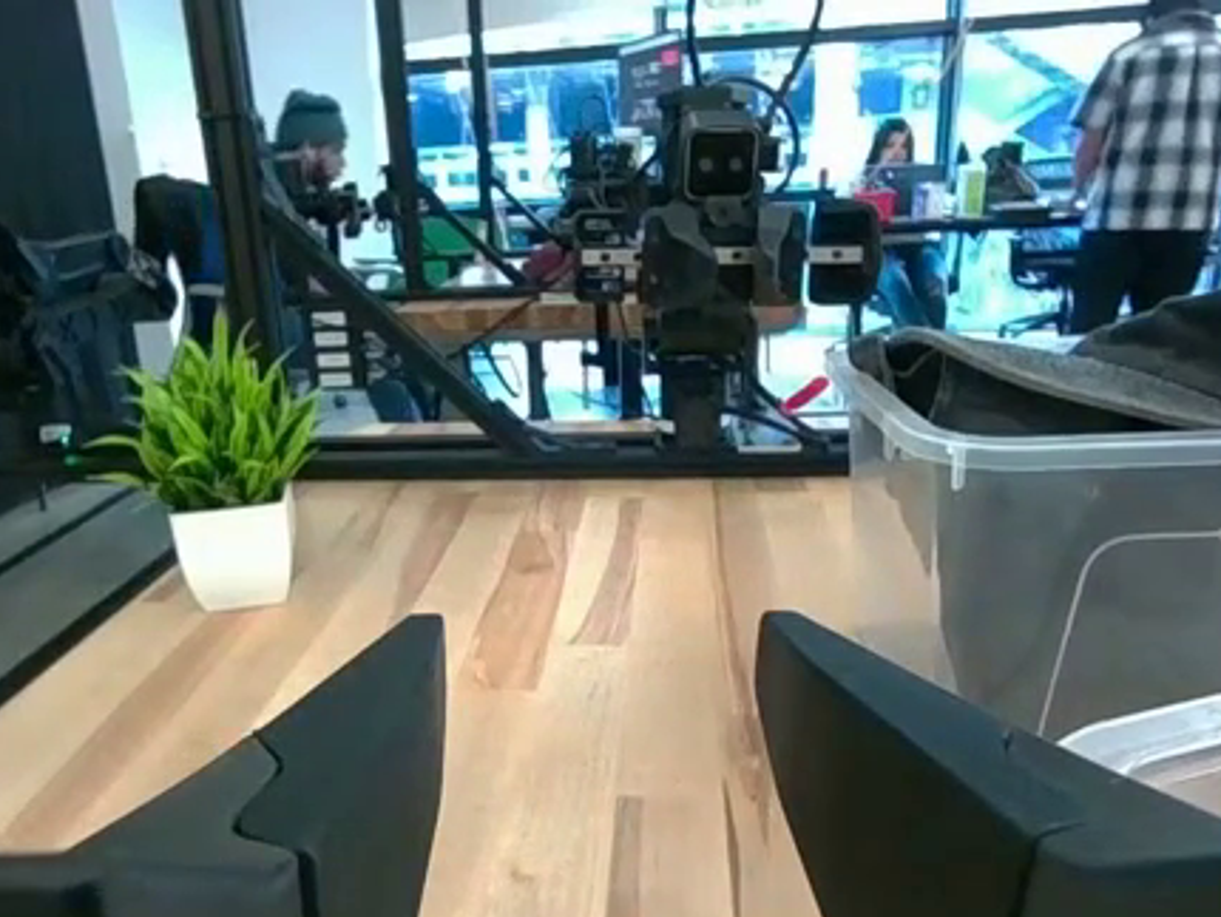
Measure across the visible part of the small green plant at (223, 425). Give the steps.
True size ≈ 11.3 cm
Edge pixels: (128, 380), (302, 463)
Size in pixels = √((302 − 128)² + (463 − 380)²) = 193 px
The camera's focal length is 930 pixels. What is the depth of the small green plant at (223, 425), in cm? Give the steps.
Distance from the camera = focal length × true size ÷ size in pixels = 930 × 11.3 ÷ 193 = 54.5 cm
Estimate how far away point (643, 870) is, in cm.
34.6
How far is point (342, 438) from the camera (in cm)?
88.9
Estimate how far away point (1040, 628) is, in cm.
35.3
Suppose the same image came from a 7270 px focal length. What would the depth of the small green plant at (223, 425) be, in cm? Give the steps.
Distance from the camera = focal length × true size ÷ size in pixels = 7270 × 11.3 ÷ 193 = 425.7 cm
